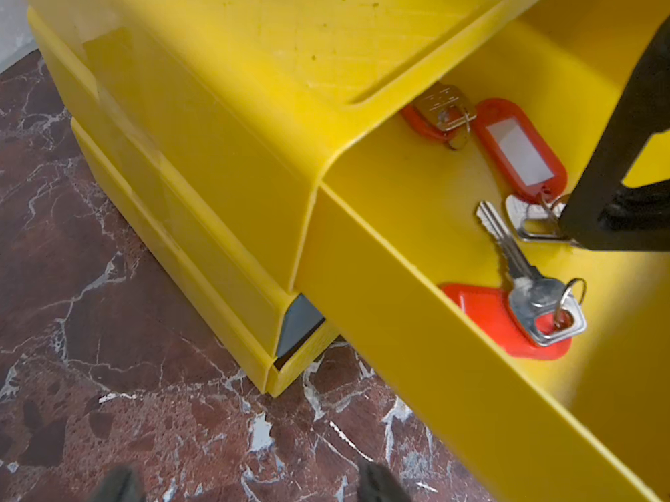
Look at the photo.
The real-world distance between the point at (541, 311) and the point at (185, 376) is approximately 0.209 meters.
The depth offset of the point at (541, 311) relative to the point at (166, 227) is -0.061 meters.
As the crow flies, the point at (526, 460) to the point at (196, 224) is 0.134 meters.
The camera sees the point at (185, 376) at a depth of 0.283 meters.
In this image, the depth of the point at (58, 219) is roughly 0.311 meters.
